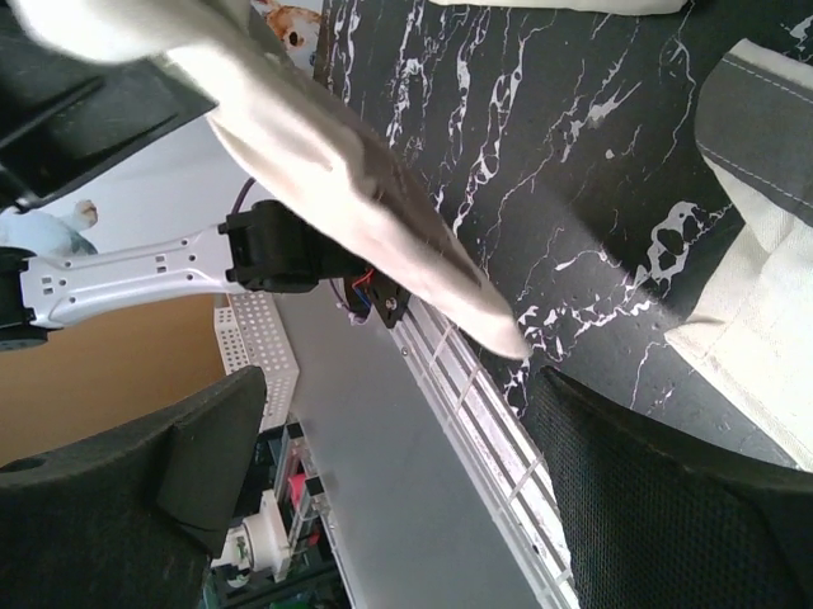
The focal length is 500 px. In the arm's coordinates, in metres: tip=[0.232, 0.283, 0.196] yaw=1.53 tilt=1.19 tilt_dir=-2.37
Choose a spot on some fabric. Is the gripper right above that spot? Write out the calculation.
Fabric: at (746, 335)
Going straight down, the gripper lands at: (719, 323)
Gap right in the image ≈ 0.013 m
Gap up in the image ≈ -0.003 m
Image right, in the arm's axes = (cos(yaw), sin(yaw)) = (cos(1.53), sin(1.53)) = (0.041, 0.999)
Image up, in the arm's axes = (-sin(yaw), cos(yaw)) = (-0.999, 0.041)
Move = gap right * image right + gap up * image up = 0.013 * (0.041, 0.999) + (-0.003) * (-0.999, 0.041) = (0.004, 0.013) m
Target = tip + move = (0.232, 0.283) + (0.004, 0.013) = (0.236, 0.296) m
Length of the move = sqrt(0.004^2 + 0.013^2) = 0.014 m
Lined up (within 0.02 m)? 0.014 < 0.02, so yes
